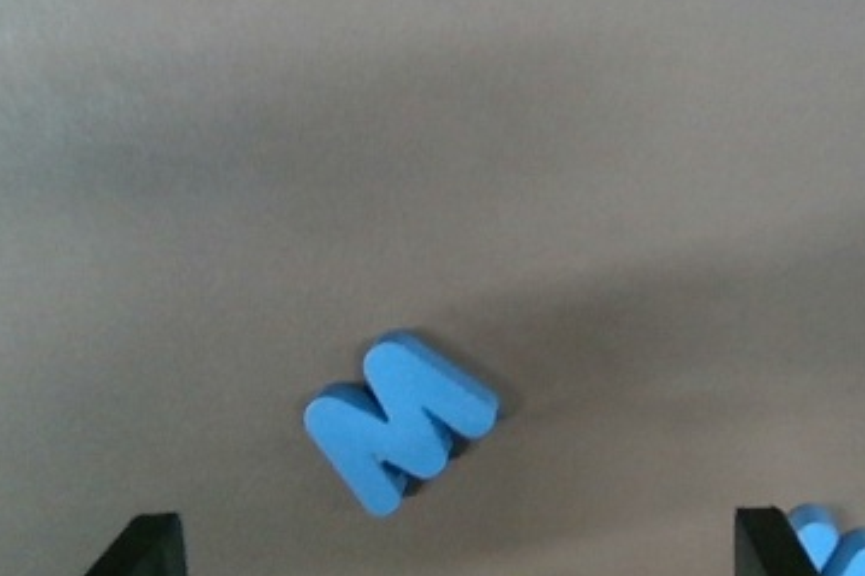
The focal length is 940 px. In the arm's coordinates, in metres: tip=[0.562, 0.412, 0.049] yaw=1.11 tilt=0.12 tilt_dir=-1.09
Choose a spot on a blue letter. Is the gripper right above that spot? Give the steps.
Blue letter: pixel (401, 418)
Spot straight below the gripper: (486, 411)
Gap right in the picture ≈ -0.019 m
Gap up in the picture ≈ -0.002 m
Picture right, in the arm's axes = (cos(yaw), sin(yaw)) = (cos(1.11), sin(1.11)) = (0.445, 0.896)
Picture up, in the arm's axes = (-sin(yaw), cos(yaw)) = (-0.896, 0.445)
Move = gap right · picture right + gap up · picture up = -0.019 · (0.445, 0.896) + (-0.002) · (-0.896, 0.445) = (-0.007, -0.018) m
Target = tip + move = (0.562, 0.412) + (-0.007, -0.018) = (0.555, 0.394) m
Distance to move = √((-0.007)² + (-0.018)²) = 0.019 m
Lined up (within 0.02 m)? 0.019 < 0.02, so yes
